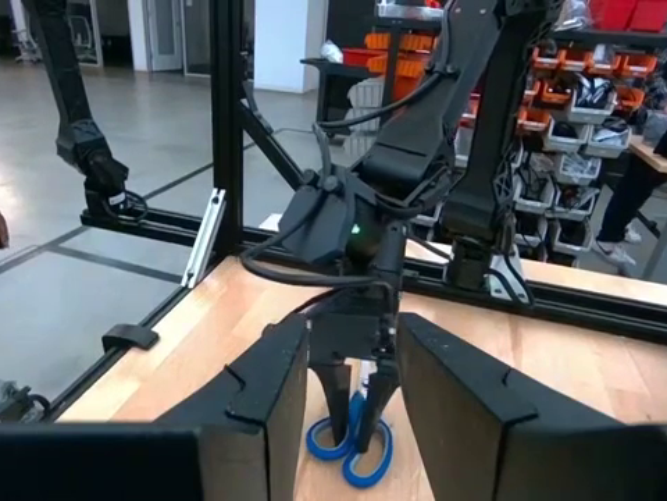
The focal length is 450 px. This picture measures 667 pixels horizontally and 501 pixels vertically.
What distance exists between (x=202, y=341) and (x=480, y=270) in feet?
1.232

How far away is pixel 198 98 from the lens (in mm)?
5413

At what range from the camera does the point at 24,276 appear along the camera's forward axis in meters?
2.067

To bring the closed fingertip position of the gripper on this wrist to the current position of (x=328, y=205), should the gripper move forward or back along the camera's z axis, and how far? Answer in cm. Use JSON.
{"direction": "forward", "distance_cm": 22.5}

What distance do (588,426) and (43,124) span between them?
5484 millimetres

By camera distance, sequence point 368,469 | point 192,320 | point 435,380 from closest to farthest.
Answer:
1. point 435,380
2. point 368,469
3. point 192,320

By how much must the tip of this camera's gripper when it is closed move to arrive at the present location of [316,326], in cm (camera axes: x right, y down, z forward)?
(-1.8, 3.9, 23.4)

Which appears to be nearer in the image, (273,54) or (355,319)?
(355,319)

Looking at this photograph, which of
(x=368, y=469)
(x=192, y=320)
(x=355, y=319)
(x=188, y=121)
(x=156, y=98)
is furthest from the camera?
(x=156, y=98)

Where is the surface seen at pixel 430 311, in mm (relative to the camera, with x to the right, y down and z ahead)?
(129, 82, 617)

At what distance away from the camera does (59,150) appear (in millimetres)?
700

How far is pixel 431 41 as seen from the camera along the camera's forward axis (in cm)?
233.5

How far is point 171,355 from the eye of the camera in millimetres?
488

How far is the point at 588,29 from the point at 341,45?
2.949 metres

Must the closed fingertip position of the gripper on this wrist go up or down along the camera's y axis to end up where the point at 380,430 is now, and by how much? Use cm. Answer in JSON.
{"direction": "down", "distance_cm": 14.9}

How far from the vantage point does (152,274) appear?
218.5 cm

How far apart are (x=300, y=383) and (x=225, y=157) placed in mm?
591

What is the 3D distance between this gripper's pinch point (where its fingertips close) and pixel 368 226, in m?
0.241

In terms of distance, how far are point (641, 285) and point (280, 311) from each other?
0.556 metres

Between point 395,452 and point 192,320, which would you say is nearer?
point 395,452

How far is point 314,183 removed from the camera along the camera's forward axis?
0.347 metres

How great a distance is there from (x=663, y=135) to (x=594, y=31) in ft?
1.719

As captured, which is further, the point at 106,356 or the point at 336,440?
the point at 106,356

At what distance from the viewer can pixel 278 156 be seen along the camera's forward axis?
0.627 m

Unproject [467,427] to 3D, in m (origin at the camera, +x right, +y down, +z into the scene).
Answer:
(0.020, 0.027, 0.069)

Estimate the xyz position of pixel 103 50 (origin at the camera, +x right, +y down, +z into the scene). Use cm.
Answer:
(-315.6, -273.3, 595.6)

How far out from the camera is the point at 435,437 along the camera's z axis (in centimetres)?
8.2
